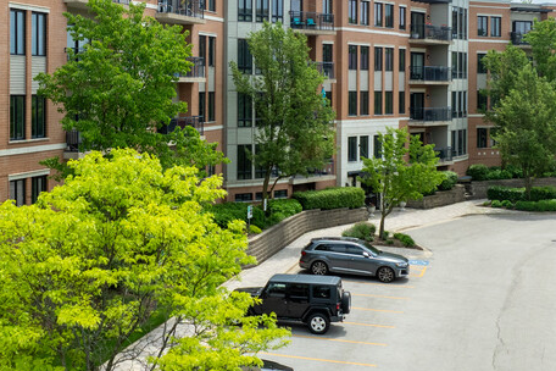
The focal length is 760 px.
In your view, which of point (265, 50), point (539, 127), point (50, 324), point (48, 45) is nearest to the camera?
point (50, 324)

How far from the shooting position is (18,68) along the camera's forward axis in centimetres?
2894

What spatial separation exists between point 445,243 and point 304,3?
18199 mm

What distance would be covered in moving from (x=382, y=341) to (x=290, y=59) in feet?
64.2

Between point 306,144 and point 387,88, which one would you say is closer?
point 306,144

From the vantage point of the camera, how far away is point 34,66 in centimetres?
2979

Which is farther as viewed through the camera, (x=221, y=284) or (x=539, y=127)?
(x=539, y=127)

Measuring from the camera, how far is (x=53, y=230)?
13.9 metres

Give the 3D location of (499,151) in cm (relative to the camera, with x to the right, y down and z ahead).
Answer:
(1736, -286, 6338)

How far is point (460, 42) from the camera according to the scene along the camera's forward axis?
62.9 meters

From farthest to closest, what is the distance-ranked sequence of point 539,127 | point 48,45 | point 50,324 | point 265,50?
point 539,127
point 265,50
point 48,45
point 50,324

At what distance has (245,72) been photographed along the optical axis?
46119 millimetres

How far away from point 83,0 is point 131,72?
19.1ft

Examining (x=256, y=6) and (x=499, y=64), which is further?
(x=499, y=64)

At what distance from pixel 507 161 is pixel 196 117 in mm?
27148

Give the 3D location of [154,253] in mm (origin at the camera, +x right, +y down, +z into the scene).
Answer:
(-2438, 1313, 15040)

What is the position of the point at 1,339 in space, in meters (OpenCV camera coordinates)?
(-4.98, 2.78, 13.70)

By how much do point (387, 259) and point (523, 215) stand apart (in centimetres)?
2211

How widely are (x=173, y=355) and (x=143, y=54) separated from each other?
1563 centimetres

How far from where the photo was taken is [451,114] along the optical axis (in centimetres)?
6236

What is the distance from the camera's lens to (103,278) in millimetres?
13788

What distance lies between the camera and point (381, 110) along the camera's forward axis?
5553 centimetres

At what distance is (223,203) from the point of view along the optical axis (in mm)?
44286
